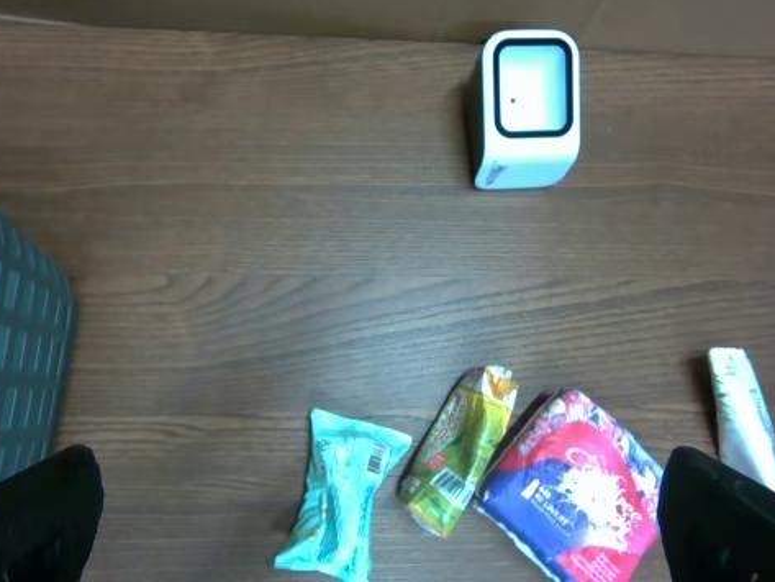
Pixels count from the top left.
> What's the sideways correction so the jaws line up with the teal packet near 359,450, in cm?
Left: 1 centimetre.
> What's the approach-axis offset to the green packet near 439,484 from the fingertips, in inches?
9 inches.
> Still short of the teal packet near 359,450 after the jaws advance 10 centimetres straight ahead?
Yes.
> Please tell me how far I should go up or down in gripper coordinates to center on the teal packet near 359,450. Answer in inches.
The gripper should go 9 inches down.
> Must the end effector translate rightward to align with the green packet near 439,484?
Yes.
